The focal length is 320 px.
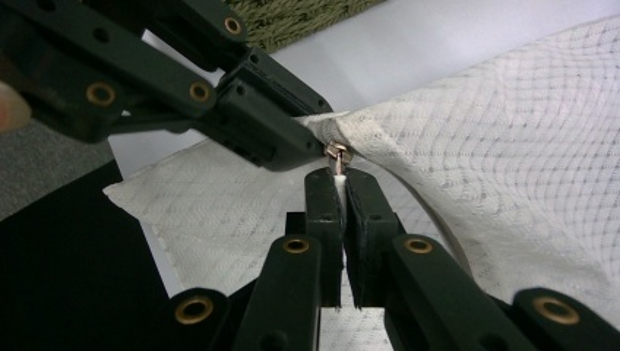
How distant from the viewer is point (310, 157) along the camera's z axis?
93 mm

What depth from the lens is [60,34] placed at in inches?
2.53

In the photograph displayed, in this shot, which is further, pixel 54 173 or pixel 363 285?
pixel 54 173

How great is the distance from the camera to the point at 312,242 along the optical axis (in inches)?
2.67

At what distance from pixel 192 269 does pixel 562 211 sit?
0.632ft

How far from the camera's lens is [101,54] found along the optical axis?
0.224 feet

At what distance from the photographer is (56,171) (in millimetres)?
862

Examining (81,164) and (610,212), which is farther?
(81,164)

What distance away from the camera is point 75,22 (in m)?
0.066

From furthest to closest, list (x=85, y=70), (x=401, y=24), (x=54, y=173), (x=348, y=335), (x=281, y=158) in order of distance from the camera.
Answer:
(x=54, y=173)
(x=401, y=24)
(x=348, y=335)
(x=281, y=158)
(x=85, y=70)

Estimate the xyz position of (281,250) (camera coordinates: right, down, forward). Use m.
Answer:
(-0.006, 0.016, 0.066)

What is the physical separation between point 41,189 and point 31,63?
3.392 feet

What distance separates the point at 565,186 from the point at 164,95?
0.196 m

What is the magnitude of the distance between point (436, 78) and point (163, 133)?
0.546 ft

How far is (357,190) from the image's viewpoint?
84mm

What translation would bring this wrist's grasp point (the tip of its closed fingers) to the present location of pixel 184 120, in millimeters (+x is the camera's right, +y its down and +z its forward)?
(-42, -21, -27)

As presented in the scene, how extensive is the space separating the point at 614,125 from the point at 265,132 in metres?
0.200

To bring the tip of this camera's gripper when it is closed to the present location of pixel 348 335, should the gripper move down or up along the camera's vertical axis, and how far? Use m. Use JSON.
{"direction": "down", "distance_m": 0.068}

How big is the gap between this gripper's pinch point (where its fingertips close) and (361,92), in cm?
9.9

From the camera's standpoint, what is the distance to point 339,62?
198mm

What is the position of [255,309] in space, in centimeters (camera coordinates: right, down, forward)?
(-0.9, 2.2, 5.1)

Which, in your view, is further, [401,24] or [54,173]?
[54,173]

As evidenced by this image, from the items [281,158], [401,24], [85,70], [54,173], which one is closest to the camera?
[85,70]

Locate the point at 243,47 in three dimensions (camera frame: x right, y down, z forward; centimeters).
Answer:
(-2.0, -3.9, 9.7)

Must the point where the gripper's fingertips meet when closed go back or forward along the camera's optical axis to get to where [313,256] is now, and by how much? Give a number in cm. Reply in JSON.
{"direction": "back", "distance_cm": 4.9}

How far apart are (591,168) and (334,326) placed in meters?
0.161

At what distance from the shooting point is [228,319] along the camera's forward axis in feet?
0.179
